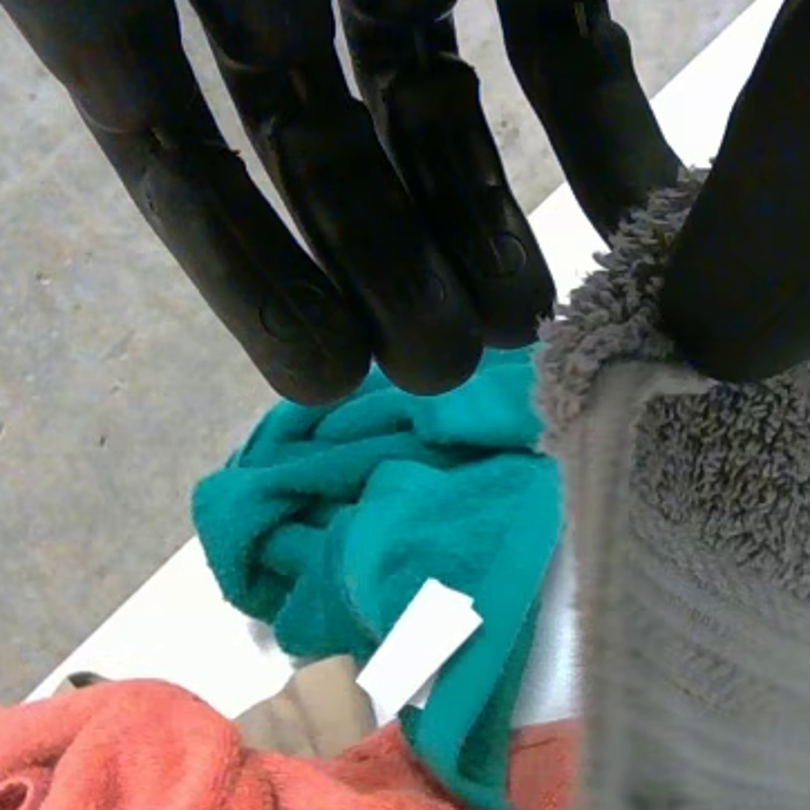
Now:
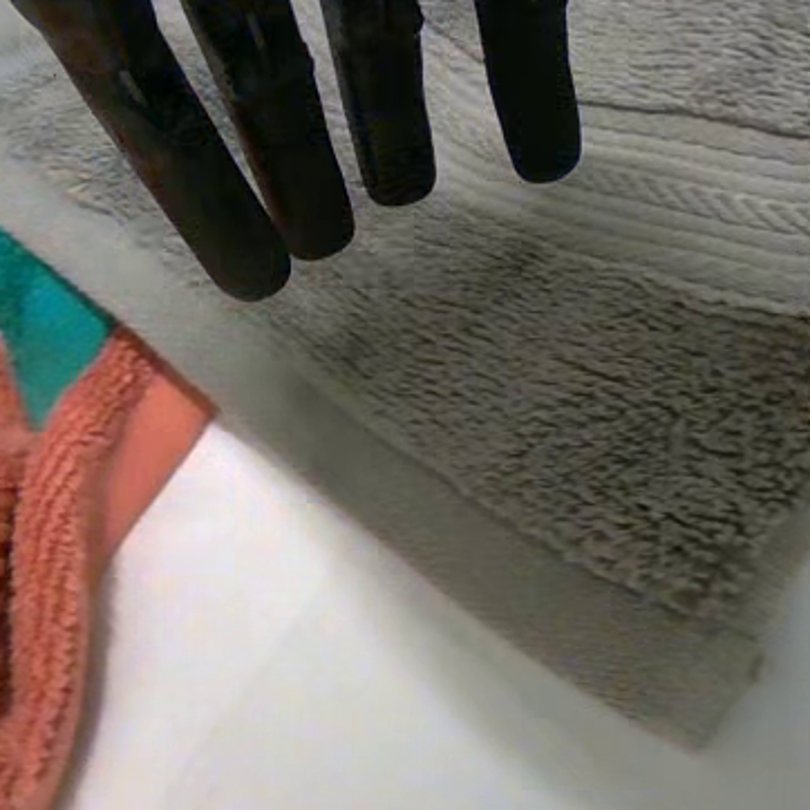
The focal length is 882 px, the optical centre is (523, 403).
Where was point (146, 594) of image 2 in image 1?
out of view
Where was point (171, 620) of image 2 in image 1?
out of view
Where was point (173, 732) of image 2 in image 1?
out of view
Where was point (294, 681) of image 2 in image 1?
out of view
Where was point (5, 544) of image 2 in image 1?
out of view
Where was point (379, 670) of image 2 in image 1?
out of view
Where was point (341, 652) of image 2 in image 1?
out of view
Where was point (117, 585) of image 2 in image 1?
out of view
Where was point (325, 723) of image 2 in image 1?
out of view
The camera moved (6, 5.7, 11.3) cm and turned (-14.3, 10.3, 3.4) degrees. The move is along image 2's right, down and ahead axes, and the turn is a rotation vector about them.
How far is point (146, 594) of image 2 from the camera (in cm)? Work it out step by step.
Match in image 1: out of view, so can't triangulate
Estimated depth ≈ 17.5 cm
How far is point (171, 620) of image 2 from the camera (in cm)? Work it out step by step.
Match in image 1: out of view, so can't triangulate
Estimated depth ≈ 17.0 cm
